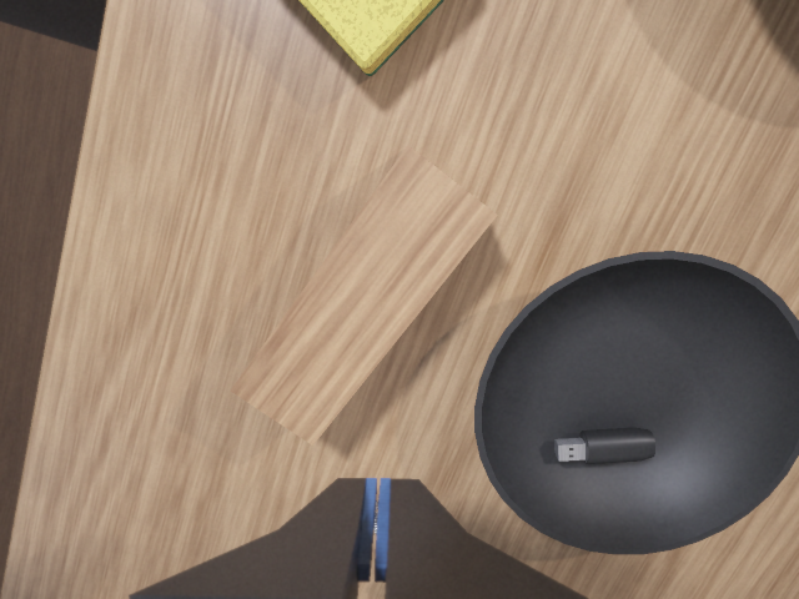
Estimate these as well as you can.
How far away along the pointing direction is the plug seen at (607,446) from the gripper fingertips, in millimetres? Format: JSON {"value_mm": 97}
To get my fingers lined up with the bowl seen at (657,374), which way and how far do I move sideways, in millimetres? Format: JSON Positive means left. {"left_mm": -119}
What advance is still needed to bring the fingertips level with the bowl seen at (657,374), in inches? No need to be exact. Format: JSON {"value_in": 4}
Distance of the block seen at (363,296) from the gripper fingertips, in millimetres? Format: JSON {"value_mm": 83}
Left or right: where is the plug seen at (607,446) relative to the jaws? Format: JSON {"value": "right"}
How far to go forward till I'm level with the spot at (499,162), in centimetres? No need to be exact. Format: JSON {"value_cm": 12}
